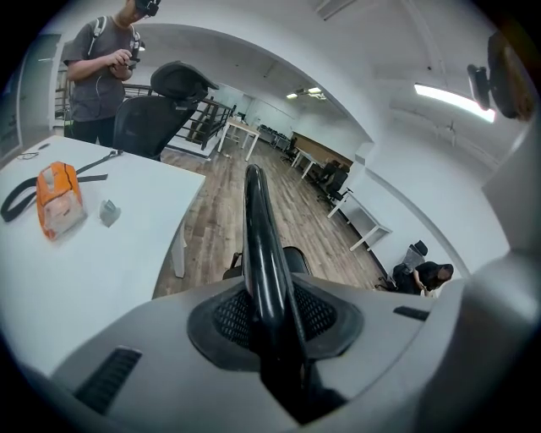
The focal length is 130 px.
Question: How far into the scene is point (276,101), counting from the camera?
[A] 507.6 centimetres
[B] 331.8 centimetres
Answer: [A]

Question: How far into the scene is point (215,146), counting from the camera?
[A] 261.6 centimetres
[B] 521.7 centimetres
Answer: [A]

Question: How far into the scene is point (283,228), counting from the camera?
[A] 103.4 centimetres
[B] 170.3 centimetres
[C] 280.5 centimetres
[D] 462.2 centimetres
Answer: [B]

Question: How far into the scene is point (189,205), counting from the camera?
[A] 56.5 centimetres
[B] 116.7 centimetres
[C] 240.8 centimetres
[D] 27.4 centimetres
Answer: [D]

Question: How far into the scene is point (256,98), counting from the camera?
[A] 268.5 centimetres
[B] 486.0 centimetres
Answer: [B]

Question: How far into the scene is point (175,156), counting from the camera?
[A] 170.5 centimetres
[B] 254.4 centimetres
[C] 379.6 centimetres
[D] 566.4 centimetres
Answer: [A]

